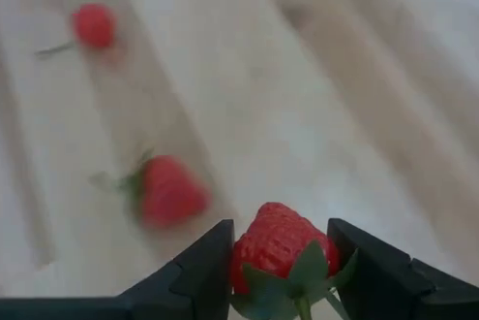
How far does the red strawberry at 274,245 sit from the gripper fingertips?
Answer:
about 2.1 centimeters
